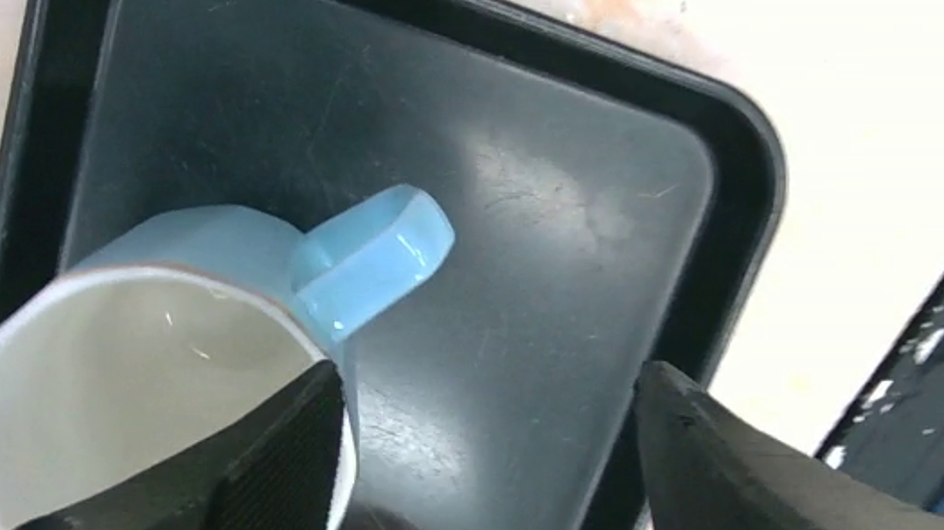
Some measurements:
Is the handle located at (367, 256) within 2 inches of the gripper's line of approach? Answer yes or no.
yes
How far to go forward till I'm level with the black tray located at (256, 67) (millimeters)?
131 millimeters
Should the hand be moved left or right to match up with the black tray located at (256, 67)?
left
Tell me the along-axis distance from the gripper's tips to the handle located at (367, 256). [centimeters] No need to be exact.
3 centimeters
